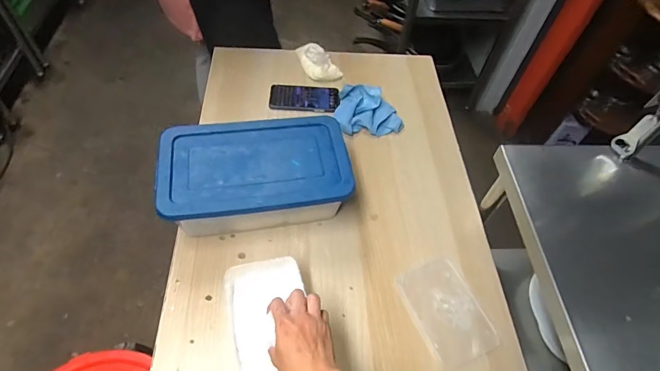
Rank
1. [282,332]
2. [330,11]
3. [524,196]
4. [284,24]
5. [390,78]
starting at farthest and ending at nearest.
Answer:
1. [330,11]
2. [284,24]
3. [390,78]
4. [524,196]
5. [282,332]

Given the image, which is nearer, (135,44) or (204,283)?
(204,283)

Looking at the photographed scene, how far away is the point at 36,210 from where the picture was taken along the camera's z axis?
5.040 feet

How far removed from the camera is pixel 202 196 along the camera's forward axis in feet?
2.097

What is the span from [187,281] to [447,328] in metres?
0.455

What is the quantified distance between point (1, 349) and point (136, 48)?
1591 millimetres

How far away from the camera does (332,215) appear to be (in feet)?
2.494

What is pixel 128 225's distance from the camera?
1.511 metres

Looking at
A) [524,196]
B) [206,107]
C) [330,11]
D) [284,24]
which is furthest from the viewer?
[330,11]

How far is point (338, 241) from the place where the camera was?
2.437ft

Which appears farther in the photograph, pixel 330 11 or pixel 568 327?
pixel 330 11

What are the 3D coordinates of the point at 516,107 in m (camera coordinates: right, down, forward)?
(0.907, -0.377, 1.885)

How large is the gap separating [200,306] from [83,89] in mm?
1768

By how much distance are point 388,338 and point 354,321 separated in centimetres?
6.1

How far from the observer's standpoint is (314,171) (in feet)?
2.289

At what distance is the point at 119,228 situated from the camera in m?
1.510

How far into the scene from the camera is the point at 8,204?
5.086ft

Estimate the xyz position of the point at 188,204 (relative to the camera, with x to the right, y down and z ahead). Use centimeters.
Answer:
(-22.9, 3.1, 62.6)

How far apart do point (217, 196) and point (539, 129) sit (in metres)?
1.663

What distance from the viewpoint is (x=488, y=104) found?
78.54 inches

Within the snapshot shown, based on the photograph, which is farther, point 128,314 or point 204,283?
point 128,314

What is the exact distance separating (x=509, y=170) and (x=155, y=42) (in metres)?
2.175

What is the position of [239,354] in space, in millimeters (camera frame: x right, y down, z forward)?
(-139, 260, 597)
